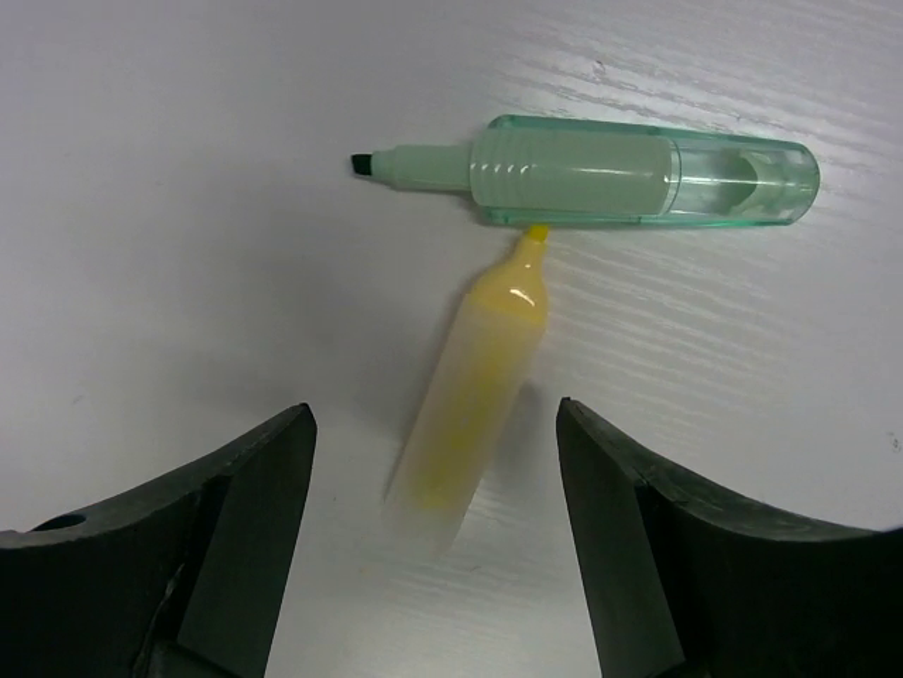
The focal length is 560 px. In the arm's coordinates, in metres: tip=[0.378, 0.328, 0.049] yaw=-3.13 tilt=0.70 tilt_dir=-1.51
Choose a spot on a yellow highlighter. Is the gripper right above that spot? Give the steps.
Yellow highlighter: at (500, 321)
Spot straight below the gripper: (438, 401)
Offset right in the picture ≈ 0.017 m
Offset up in the picture ≈ 0.025 m
Picture right, in the arm's axes = (cos(yaw), sin(yaw)) = (cos(-3.13), sin(-3.13)) = (-1.000, -0.012)
Picture up, in the arm's axes = (-sin(yaw), cos(yaw)) = (0.012, -1.000)
Move = offset right × picture right + offset up × picture up = 0.017 × (-1.000, -0.012) + 0.025 × (0.012, -1.000) = (-0.017, -0.025) m
Goal = tip + move = (0.378, 0.328) + (-0.017, -0.025) = (0.361, 0.303) m
Distance to move = √((-0.017)² + (-0.025)²) = 0.030 m
Lined up (within 0.02 m)? 0.030 ≥ 0.02, so no
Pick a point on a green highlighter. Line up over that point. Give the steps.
Green highlighter: at (559, 173)
Spot straight below the gripper: (438, 401)
Offset right in the picture ≈ 0.032 m
Offset up in the picture ≈ 0.062 m
Picture right, in the arm's axes = (cos(yaw), sin(yaw)) = (cos(-3.13), sin(-3.13)) = (-1.000, -0.012)
Picture up, in the arm's axes = (-sin(yaw), cos(yaw)) = (0.012, -1.000)
Move = offset right × picture right + offset up × picture up = 0.032 × (-1.000, -0.012) + 0.062 × (0.012, -1.000) = (-0.031, -0.062) m
Goal = tip + move = (0.378, 0.328) + (-0.031, -0.062) = (0.347, 0.266) m
Distance to move = √((-0.031)² + (-0.062)²) = 0.069 m
Already lined up (within 0.02 m)? 0.069 ≥ 0.02, so no
